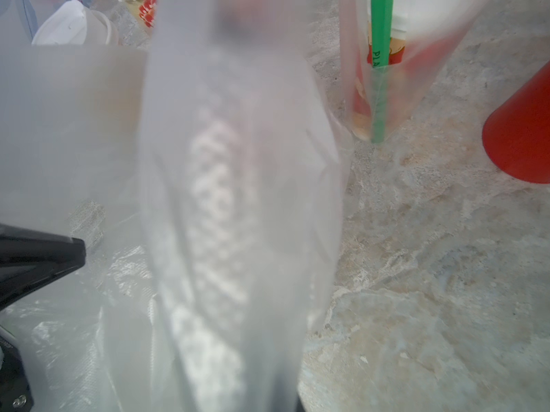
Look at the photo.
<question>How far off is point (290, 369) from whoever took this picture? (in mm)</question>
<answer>266</answer>
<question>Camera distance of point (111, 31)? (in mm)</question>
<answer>225</answer>
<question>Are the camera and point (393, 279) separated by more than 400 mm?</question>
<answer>No.</answer>
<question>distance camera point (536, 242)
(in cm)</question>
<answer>26.7</answer>
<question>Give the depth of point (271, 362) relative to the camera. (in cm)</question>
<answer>7.2</answer>
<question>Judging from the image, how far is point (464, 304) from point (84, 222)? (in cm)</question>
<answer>54.3</answer>
